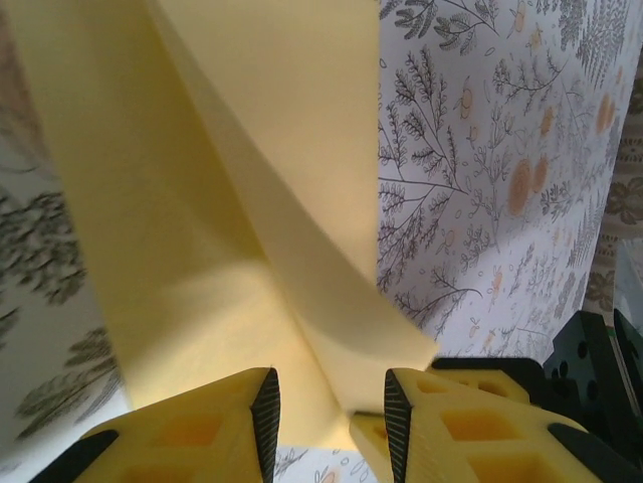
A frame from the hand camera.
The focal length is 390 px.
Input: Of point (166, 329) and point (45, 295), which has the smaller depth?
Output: Looks like point (45, 295).
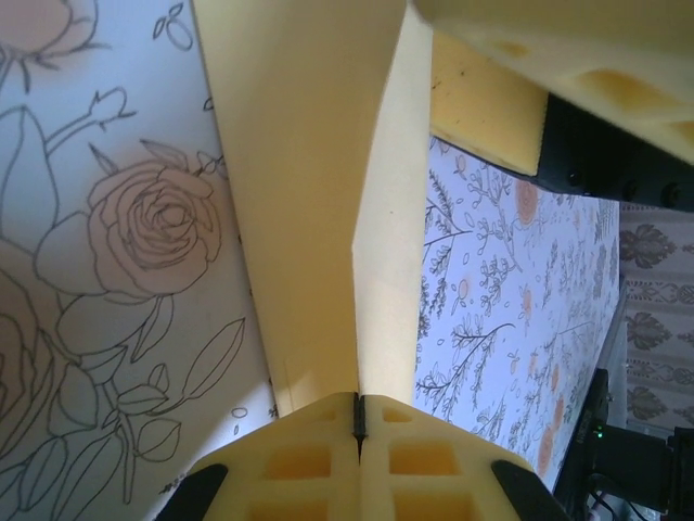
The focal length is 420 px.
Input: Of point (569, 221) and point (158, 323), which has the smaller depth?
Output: Looks like point (158, 323).
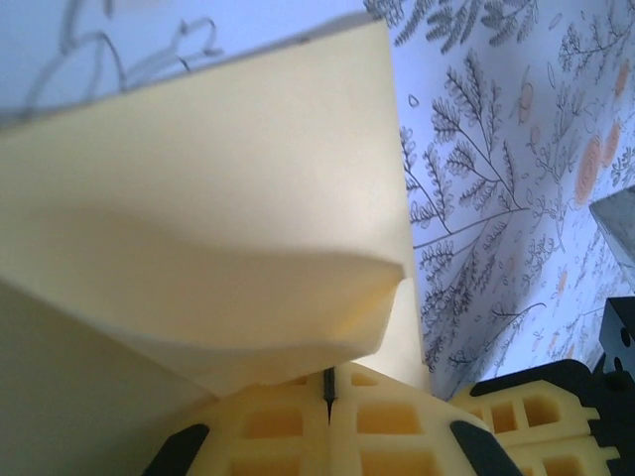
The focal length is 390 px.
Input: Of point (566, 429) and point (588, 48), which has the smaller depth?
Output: Looks like point (566, 429).
